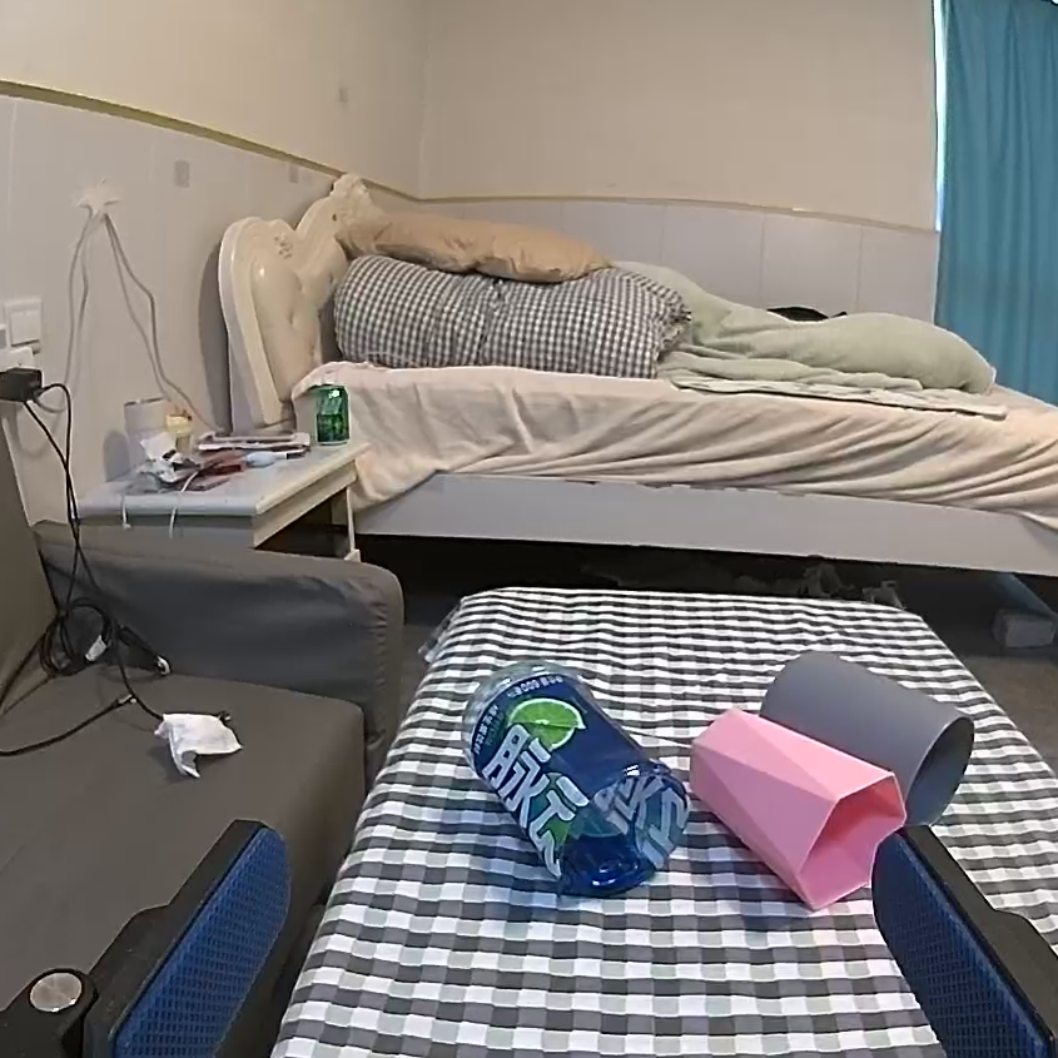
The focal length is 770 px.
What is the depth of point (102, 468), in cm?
118.8
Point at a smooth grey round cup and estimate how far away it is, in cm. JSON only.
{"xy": [847, 708], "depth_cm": 36.8}
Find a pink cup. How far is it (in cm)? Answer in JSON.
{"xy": [811, 809], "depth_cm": 30.2}
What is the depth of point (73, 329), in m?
1.04
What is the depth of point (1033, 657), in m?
1.72
